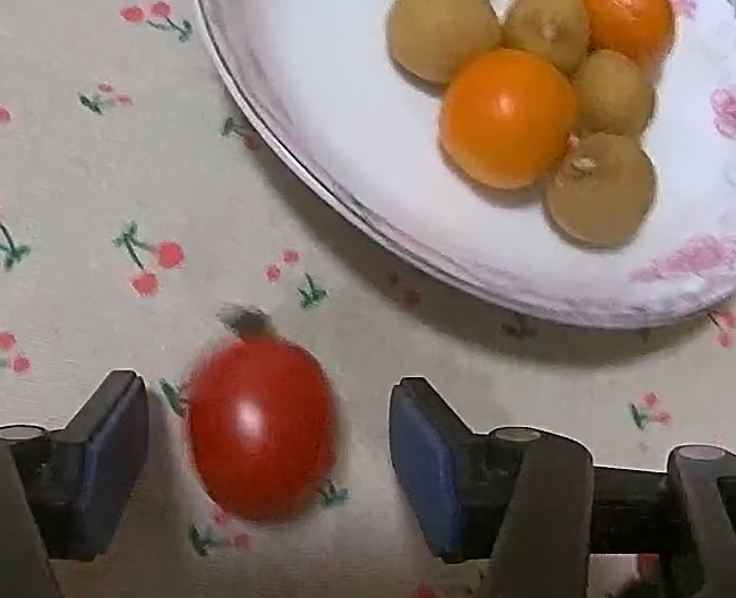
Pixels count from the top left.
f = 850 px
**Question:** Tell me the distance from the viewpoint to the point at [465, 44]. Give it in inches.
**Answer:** 8.2

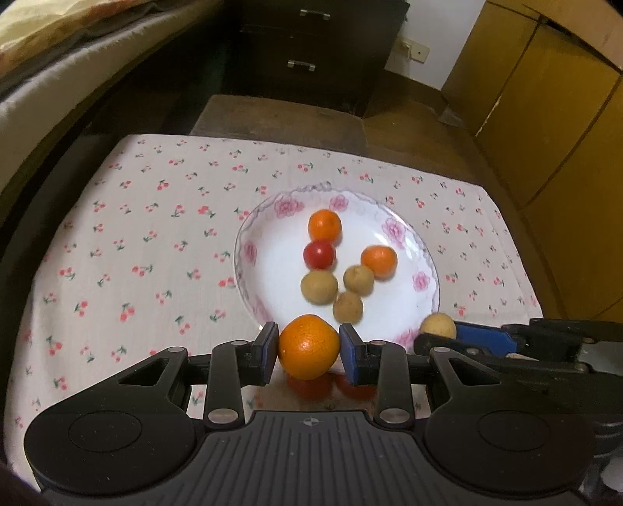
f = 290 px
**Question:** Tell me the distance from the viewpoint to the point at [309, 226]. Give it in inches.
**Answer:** 10.8

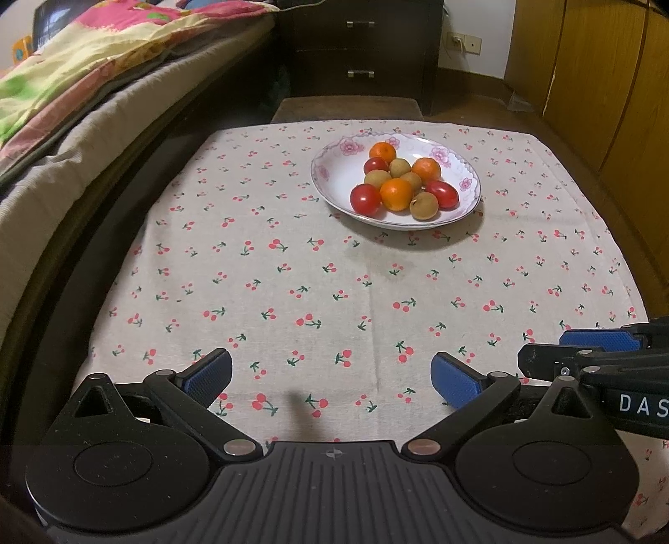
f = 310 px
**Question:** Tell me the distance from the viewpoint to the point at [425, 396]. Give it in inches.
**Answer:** 8.1

